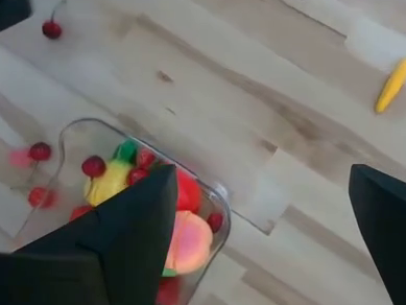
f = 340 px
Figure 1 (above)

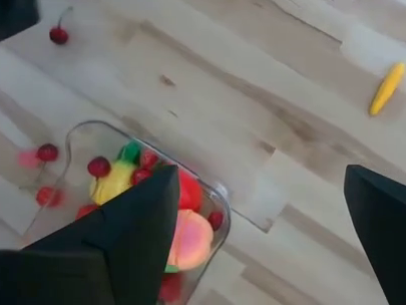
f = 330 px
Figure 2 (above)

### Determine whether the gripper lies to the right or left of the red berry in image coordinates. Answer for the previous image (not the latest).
right

